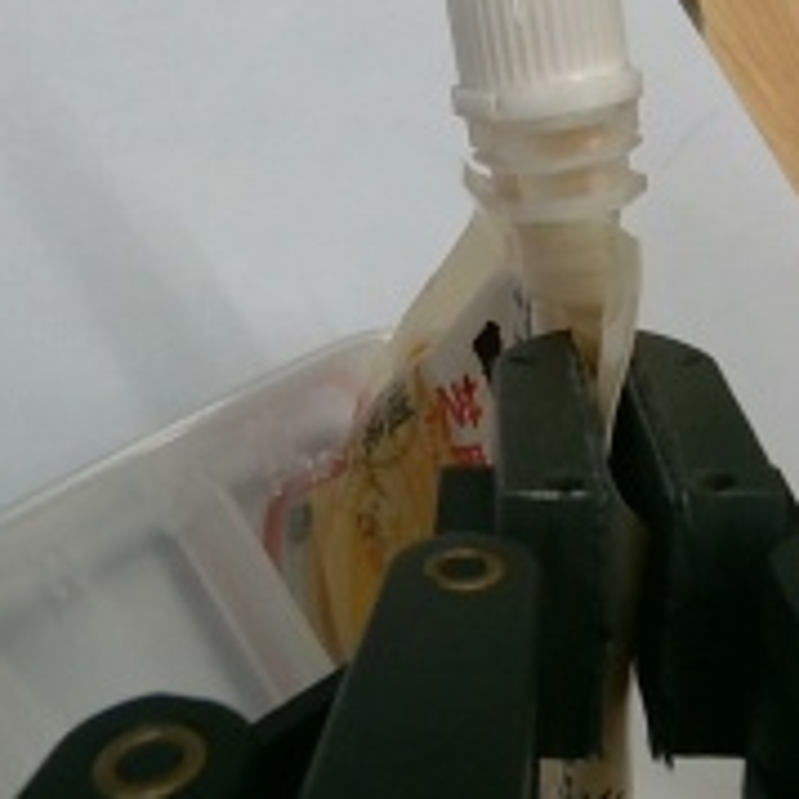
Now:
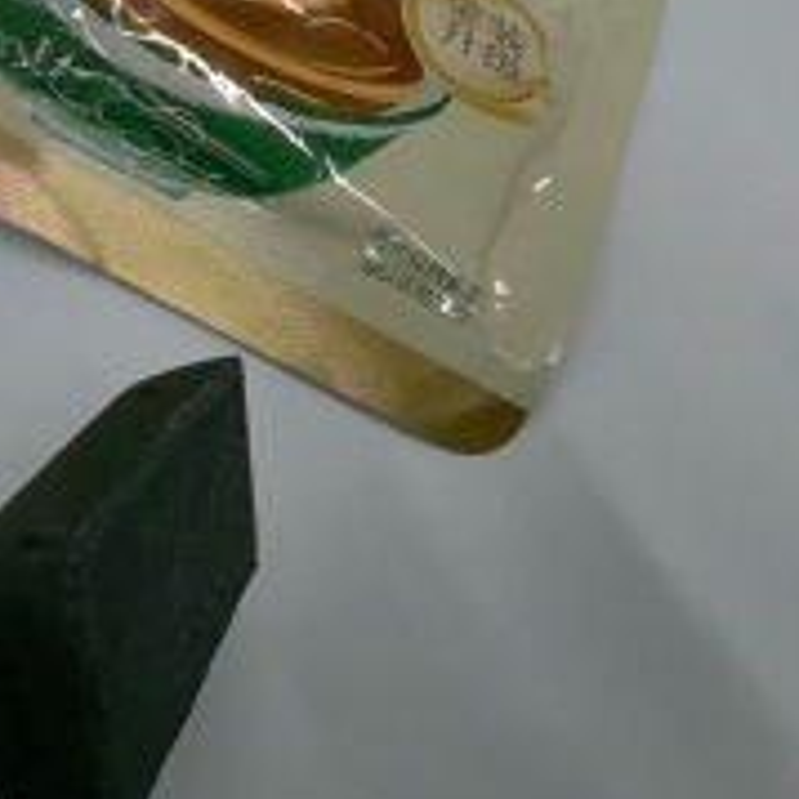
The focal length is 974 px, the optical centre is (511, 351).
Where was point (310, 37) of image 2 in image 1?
out of view
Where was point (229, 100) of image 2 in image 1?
out of view
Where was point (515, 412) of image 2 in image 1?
out of view
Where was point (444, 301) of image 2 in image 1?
out of view
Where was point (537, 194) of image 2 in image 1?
out of view
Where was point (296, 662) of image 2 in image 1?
out of view
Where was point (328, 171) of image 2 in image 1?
out of view
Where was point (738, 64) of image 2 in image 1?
out of view
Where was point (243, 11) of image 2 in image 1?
out of view
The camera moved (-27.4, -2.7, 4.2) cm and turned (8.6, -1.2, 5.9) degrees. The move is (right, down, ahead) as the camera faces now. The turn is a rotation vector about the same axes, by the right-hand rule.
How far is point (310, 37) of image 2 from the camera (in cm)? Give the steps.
Same point in image 1: out of view, so can't triangulate
Depth by eye ≈ 13.4 cm
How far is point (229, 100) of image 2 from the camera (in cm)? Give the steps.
Same point in image 1: out of view, so can't triangulate
Depth by eye ≈ 12.7 cm
